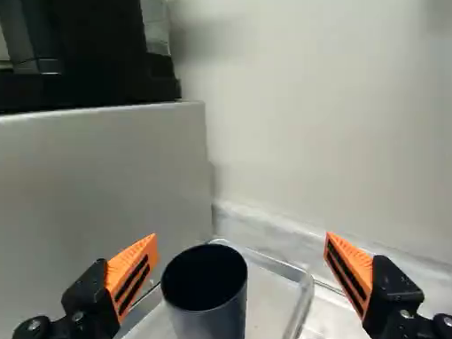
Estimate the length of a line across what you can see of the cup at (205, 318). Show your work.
Physical span ≈ 7.6 cm
Edges: (171, 317), (245, 320)
Apparent span = √((245 - 171)² + (320 - 317)²) = 74 px
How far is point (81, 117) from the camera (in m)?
0.220
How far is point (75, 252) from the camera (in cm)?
24.6
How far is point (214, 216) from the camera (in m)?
0.521
